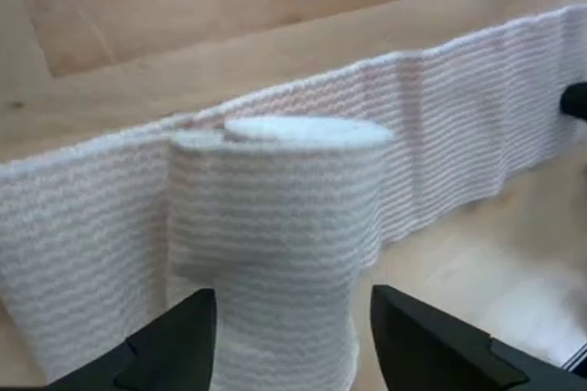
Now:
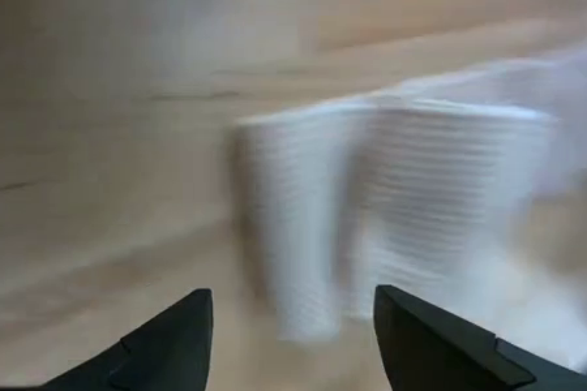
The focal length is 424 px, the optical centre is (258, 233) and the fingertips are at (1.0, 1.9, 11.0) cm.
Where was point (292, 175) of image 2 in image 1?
[44, 244]
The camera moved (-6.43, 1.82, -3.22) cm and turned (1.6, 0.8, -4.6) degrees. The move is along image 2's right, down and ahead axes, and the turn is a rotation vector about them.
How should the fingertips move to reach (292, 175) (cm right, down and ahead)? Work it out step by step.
Match in image 1: (44, 244)
Lens distortion: small
Corrected for the turn = (44, 244) rotated by (-1.6, -0.8, 4.6) degrees = (36, 238)
Disparity in x = 36 - 292 = -256 px
Pixels from centre = 36 - 258 = -222 px
Depth = (focal length * move right - pixels from centre * move ahead) / disparity = (424 * (-6.43) - (-222) * (-3.22)) / (-256) = (-2726.32 - 714.84) / (-256) = -3441.16 / (-256) = 13.4 cm
Right of the camera = (x - centre x) * depth / focal length = (292 - 258) * 13.4 / 424 = 1.1 cm
Down from the camera = (y - centre y) * depth / focal length = (175 - 233) * 13.4 / 424 = -1.8 cm
From the fingertips = (right, down, depth) - fingertips = (1.1, -1.8, 13.4) - (1.0, 1.9, 11.0) = (0.1, -3.7, 2.4) cm
Between the fingers? no
